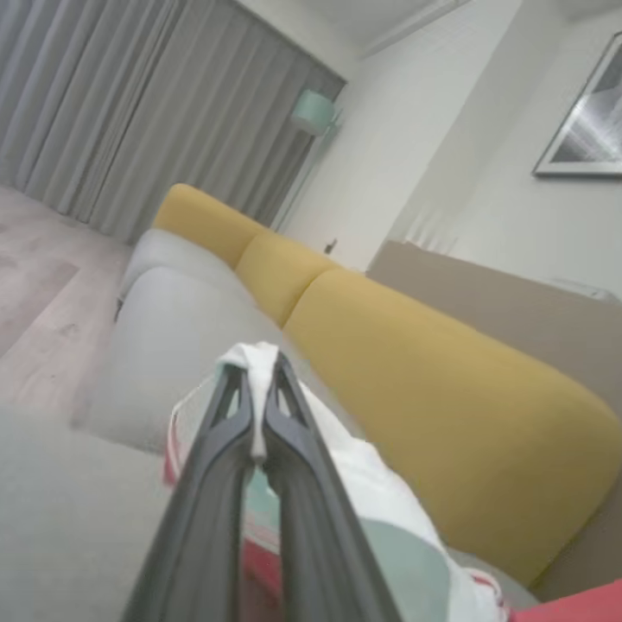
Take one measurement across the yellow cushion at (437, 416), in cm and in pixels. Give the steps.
True size ≈ 111.3 cm
Edges: (286, 323), (591, 512)
Size in the image = sqrt((591 - 286)^2 + (512 - 323)^2) = 359 px
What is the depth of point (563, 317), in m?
1.064
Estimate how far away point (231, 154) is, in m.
3.558
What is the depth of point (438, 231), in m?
2.011
